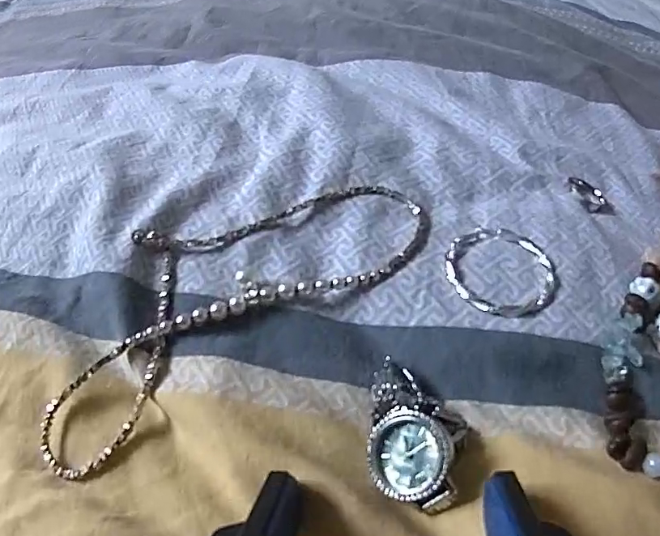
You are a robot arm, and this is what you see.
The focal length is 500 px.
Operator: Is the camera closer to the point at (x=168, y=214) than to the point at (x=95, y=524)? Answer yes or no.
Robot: No
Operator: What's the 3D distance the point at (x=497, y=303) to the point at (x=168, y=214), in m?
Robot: 0.125 m
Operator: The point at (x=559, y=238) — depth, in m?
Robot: 0.177 m
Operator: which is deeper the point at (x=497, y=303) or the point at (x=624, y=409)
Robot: The point at (x=497, y=303)
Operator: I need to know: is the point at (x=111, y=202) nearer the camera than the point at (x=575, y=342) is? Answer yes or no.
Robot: No
